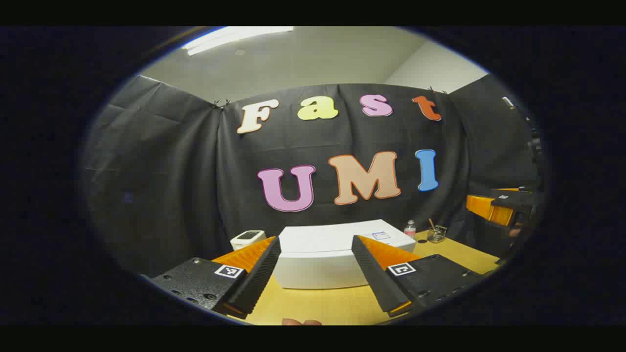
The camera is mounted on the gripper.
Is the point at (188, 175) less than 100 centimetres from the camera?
Yes.
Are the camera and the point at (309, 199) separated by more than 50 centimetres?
Yes.
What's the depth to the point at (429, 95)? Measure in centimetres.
76.7 centimetres from the camera.
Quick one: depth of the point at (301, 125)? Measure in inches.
Somewhere near 32.0 inches.
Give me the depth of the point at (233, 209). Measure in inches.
It's 31.4 inches away.
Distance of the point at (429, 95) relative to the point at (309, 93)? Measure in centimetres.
About 91.0 centimetres apart.
